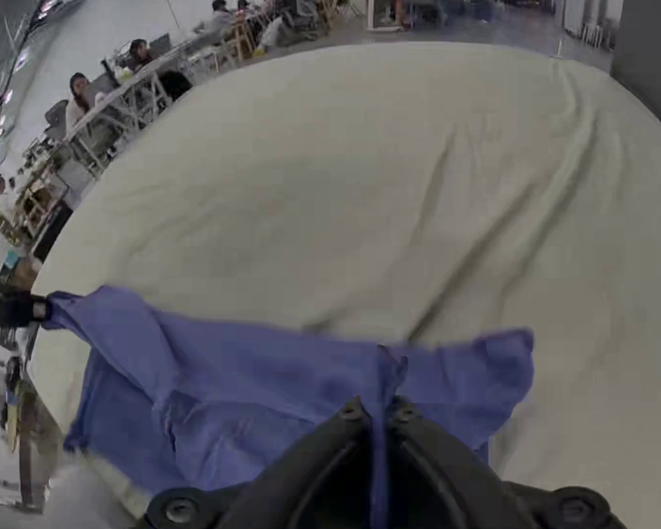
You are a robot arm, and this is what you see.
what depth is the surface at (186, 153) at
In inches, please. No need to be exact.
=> About 24 in
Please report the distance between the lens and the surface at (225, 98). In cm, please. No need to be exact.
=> About 82 cm
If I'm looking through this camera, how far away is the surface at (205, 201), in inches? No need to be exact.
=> About 18 in
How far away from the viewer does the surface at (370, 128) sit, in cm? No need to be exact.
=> About 44 cm
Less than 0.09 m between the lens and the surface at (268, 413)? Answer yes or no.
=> No
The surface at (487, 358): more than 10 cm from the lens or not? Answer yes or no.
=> Yes
